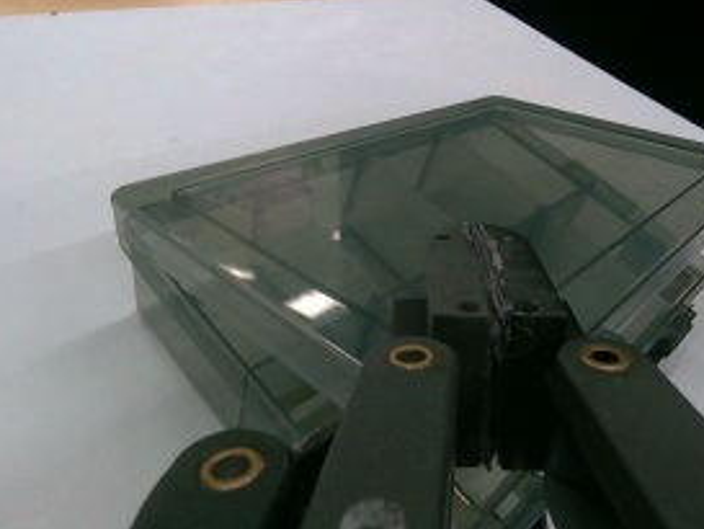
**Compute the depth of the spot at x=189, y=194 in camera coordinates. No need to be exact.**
~19 centimetres.

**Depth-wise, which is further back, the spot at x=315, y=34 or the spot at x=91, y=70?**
The spot at x=315, y=34.

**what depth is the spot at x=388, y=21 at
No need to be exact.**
~45 centimetres.

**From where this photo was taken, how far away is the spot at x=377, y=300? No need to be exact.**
~17 centimetres.

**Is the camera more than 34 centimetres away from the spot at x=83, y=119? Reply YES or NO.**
NO.

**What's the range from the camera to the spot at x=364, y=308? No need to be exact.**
~16 centimetres.

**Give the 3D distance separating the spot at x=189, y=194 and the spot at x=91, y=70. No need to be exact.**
~15 centimetres.

